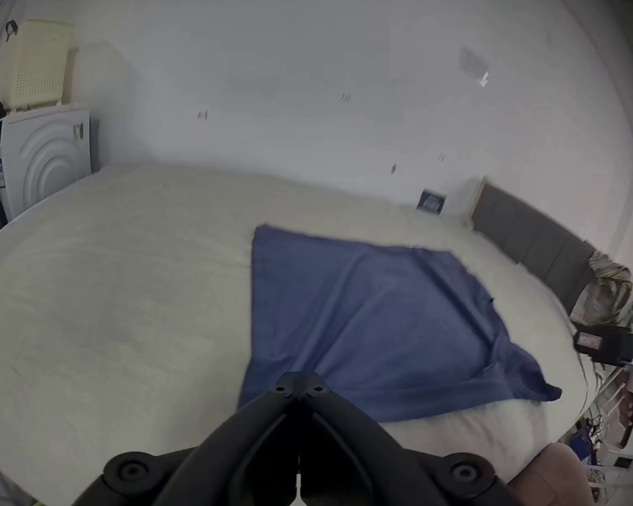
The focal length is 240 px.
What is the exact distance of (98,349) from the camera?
0.20 metres

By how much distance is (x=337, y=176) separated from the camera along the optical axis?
1.18 metres

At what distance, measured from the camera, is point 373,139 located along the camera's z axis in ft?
3.63

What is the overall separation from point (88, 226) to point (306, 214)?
0.61 meters

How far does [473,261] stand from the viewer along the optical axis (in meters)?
0.77

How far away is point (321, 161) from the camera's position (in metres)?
1.13

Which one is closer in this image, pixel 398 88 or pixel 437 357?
pixel 437 357

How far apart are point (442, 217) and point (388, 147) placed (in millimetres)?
517

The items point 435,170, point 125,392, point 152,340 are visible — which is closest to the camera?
point 125,392

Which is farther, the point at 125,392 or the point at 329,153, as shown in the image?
the point at 329,153

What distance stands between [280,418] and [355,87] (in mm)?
1251

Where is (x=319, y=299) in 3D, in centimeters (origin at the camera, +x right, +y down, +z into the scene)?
(0.5, 7.8, 39.7)

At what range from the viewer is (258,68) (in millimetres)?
868

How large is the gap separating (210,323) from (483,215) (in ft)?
4.84

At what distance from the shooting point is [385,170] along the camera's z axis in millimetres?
1194

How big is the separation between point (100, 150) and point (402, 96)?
1.61m

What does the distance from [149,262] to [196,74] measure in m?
1.00

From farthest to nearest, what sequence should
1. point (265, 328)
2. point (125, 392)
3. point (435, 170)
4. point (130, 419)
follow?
1. point (435, 170)
2. point (265, 328)
3. point (125, 392)
4. point (130, 419)

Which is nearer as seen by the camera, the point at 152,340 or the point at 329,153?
the point at 152,340

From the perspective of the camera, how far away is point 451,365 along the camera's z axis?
330 millimetres

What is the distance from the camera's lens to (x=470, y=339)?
391mm

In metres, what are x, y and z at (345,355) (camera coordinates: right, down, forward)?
(0.042, 0.140, 0.309)

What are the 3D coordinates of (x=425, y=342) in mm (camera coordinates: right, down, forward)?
(187, 148, 362)
